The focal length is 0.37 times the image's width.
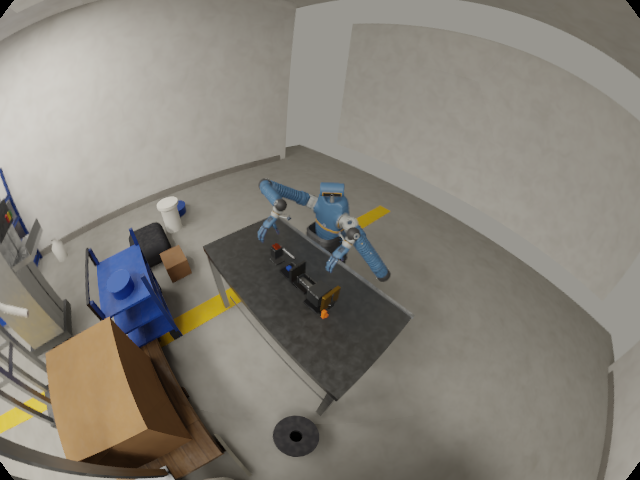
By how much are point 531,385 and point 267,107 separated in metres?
7.006

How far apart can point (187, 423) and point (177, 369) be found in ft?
1.995

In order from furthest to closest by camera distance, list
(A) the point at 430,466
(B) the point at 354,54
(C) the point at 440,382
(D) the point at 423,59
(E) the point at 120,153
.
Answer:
(B) the point at 354,54, (D) the point at 423,59, (E) the point at 120,153, (C) the point at 440,382, (A) the point at 430,466

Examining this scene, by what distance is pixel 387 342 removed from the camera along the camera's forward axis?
4.469ft

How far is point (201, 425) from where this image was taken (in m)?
1.293

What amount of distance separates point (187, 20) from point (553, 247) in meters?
9.215

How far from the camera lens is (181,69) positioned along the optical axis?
9.676 feet

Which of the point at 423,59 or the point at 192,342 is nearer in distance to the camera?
the point at 192,342

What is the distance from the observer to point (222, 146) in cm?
455.6

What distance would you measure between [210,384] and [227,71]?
16.909ft

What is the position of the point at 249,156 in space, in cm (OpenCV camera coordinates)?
(-169.2, -200.4, 521.5)

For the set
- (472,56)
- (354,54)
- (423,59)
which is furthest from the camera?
(354,54)

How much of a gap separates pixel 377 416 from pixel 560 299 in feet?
14.594

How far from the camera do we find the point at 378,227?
3.902 meters

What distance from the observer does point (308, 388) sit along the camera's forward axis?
6.010ft

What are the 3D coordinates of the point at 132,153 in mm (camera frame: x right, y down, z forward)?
(-3470, -1601, 3155)

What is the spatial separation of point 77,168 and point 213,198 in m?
2.869

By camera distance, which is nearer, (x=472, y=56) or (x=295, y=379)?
(x=295, y=379)

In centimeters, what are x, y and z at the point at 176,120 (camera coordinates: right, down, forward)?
(-274.0, -228.2, 348.8)

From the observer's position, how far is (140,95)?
2688 millimetres

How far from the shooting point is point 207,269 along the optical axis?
2.793 metres

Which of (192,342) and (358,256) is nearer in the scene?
(192,342)

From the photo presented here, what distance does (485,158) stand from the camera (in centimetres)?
443.7
